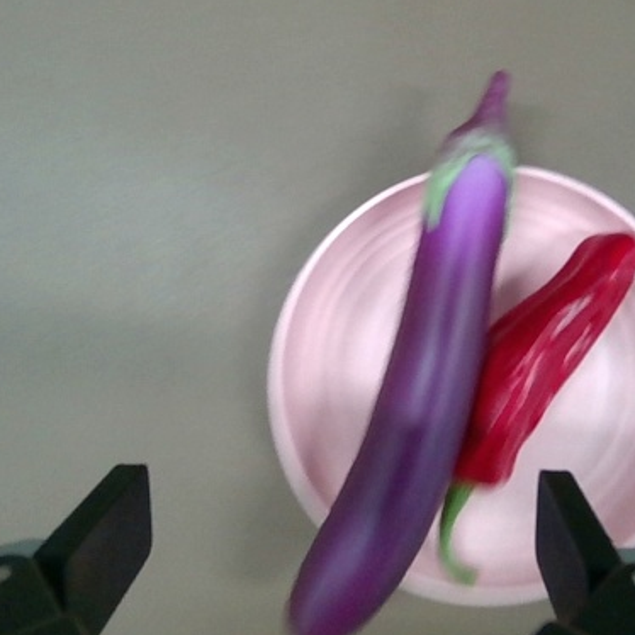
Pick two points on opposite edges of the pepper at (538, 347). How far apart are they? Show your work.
Actual size ≈ 15.7 cm
Endpoints: (440, 532), (599, 234)
Size in the image = √((599 - 440)² + (532 - 234)²) = 338 px
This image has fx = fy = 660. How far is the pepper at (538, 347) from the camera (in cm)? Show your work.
Depth = focal length × actual size / size in the image = 660 × 15.7 / 338 = 30.7 cm
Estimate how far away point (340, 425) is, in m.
0.321
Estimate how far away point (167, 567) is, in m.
0.325
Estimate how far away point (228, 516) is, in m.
0.326
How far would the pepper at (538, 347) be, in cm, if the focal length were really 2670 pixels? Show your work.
Depth = focal length × actual size / size in the image = 2670 × 15.7 / 338 = 124.0 cm
